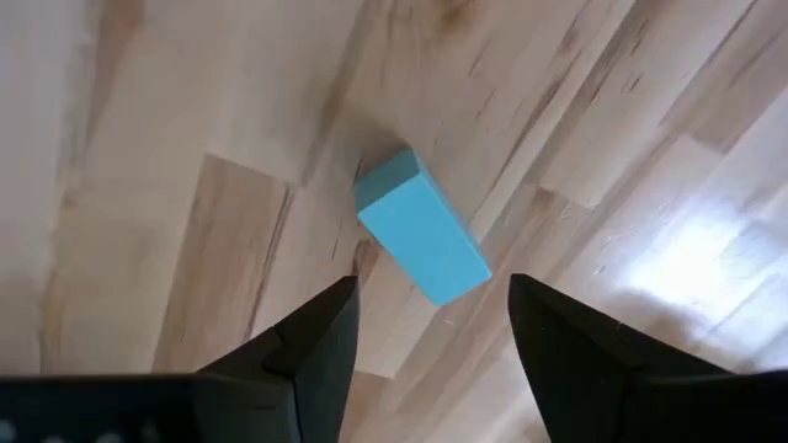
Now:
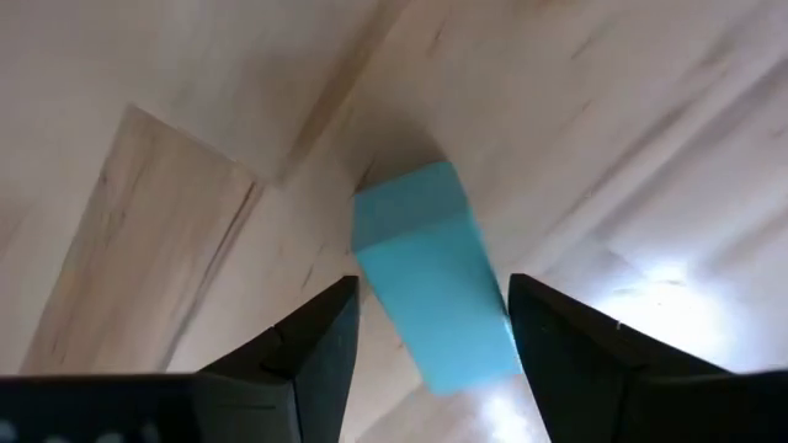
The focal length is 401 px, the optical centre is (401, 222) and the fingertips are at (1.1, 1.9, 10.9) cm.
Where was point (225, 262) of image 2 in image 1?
[278, 248]
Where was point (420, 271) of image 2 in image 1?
[401, 219]
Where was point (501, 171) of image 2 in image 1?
[448, 148]
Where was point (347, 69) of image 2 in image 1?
[333, 99]
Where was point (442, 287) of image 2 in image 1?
[419, 227]
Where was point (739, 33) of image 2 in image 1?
[577, 28]
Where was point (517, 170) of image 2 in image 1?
[458, 145]
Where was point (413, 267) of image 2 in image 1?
[396, 218]
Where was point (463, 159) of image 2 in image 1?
[421, 145]
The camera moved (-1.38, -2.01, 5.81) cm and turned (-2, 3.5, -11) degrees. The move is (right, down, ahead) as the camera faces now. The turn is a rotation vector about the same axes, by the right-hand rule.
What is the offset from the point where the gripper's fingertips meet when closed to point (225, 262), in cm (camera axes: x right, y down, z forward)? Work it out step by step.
Same point in image 1: (278, 248)
Lens distortion: small
With the camera's turn undone = (278, 248) rotated by (2, -3.5, 11) degrees = (249, 208)
Disparity in y = 208 - 262 = -54 px
Pixels from centre = 208 - 222 = -14 px
Depth = (focal length · move down - pixels from centre · move ahead) / disparity = (401 · (-2.01) - (-14) · 5.81) / (-54) = (-806.01 - (-81.34)) / (-54) = -724.67 / (-54) = 13.4 cm
Right of the camera = (x - centre x) · depth / focal length = (225 - 401) · 13.4 / 401 = -5.9 cm
Down from the camera = (y - centre y) · depth / focal length = (262 - 222) · 13.4 / 401 = 1.3 cm
From the fingertips = (right, down, depth) - fingertips = (-5.9, 1.3, 13.4) - (1.1, 1.9, 10.9) = (-7.0, -0.6, 2.5) cm
Would closing now pinch that exact spot? no
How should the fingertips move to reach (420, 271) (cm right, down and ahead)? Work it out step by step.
Same point in image 1: (401, 219)
Lens distortion: small
With the camera's turn undone = (401, 219) rotated by (2, -3.5, 11) degrees = (379, 203)
Disparity in y = 203 - 271 = -68 px
Pixels from centre = 203 - 222 = -19 px
Depth = (focal length · move down - pixels from centre · move ahead) / disparity = (401 · (-2.01) - (-19) · 5.81) / (-68) = (-806.01 - (-110.39)) / (-68) = -695.62 / (-68) = 10.2 cm
Right of the camera = (x - centre x) · depth / focal length = (420 - 401) · 10.2 / 401 = 0.5 cm
Down from the camera = (y - centre y) · depth / focal length = (271 - 222) · 10.2 / 401 = 1.2 cm
From the fingertips = (right, down, depth) - fingertips = (0.5, 1.2, 10.2) - (1.1, 1.9, 10.9) = (-0.6, -0.7, -0.7) cm
Would closing now pinch that exact spot? yes
